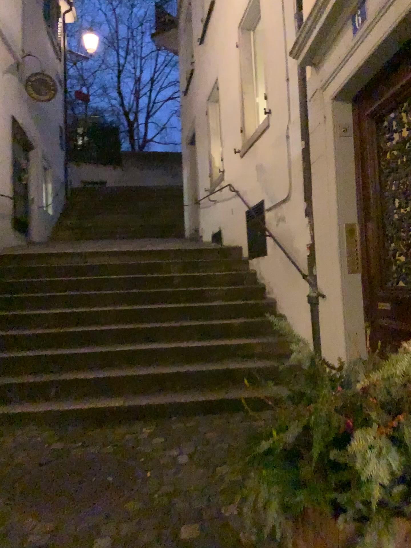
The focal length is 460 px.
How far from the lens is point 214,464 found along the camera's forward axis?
2.58m

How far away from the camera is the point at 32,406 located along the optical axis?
3416mm

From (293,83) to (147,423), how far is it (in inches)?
117

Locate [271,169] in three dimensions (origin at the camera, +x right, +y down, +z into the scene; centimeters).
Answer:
(68, -100, 463)

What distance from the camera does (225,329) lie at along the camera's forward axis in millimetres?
4418

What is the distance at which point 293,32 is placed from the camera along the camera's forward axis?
3.75m

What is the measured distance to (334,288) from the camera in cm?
301

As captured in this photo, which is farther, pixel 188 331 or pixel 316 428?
pixel 188 331

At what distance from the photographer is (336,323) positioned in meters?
3.01

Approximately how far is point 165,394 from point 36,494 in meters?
1.37

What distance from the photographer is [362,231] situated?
286cm

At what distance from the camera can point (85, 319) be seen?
183 inches

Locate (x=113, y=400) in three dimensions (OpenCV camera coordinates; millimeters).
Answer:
(-709, 1028, 3545)

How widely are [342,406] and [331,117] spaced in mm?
2346

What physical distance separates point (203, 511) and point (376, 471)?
54.0 inches

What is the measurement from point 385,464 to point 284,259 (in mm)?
3305

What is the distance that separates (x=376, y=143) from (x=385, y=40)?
1.91ft

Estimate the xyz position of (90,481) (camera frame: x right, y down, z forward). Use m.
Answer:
(-0.63, 1.18, 2.52)

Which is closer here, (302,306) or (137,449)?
(137,449)

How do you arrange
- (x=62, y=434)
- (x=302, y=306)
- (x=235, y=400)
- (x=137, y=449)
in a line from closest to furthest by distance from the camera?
(x=137, y=449) → (x=62, y=434) → (x=235, y=400) → (x=302, y=306)

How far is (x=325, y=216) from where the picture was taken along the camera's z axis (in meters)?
3.10

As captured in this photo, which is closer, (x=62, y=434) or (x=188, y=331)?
(x=62, y=434)

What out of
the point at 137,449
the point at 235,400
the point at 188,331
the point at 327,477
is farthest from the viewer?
the point at 188,331
